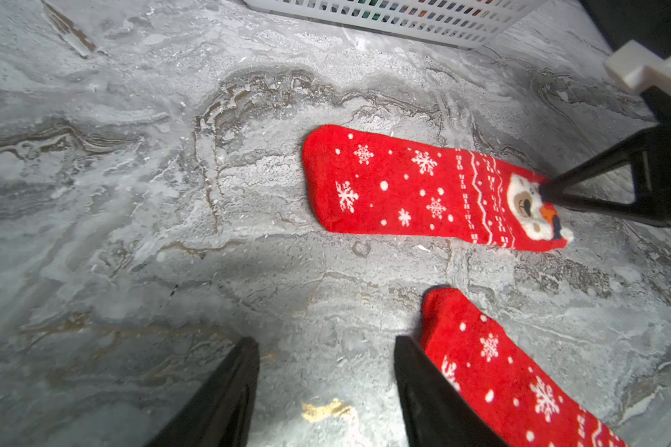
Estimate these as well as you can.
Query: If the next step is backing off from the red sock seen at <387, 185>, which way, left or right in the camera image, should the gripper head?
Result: Left.
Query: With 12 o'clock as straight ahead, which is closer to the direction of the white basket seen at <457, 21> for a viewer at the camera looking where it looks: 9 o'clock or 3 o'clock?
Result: 3 o'clock.
